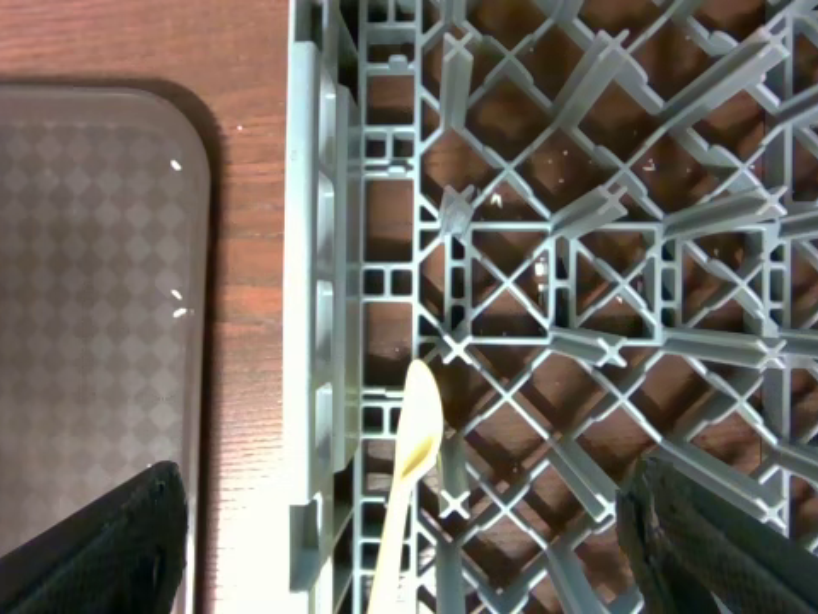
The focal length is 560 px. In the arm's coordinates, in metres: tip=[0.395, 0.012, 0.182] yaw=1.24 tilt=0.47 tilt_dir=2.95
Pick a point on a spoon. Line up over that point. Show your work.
Spoon: pixel (421, 406)
Going straight down, the gripper lands at: (419, 396)
Offset right in the picture ≈ 0.001 m
Offset up in the picture ≈ -0.005 m
Picture right, in the arm's axes = (cos(yaw), sin(yaw)) = (cos(1.24), sin(1.24)) = (0.325, 0.946)
Picture up, in the arm's axes = (-sin(yaw), cos(yaw)) = (-0.946, 0.325)
Move = offset right · picture right + offset up · picture up = 0.001 · (0.325, 0.946) + (-0.005) · (-0.946, 0.325) = (0.005, -0.001) m
Goal = tip + move = (0.395, 0.012) + (0.005, -0.001) = (0.400, 0.011) m
Length of the move = √(0.005² + (-0.001)²) = 0.005 m
Lined up before the move (within 0.02 m)? 0.005 < 0.02, so yes
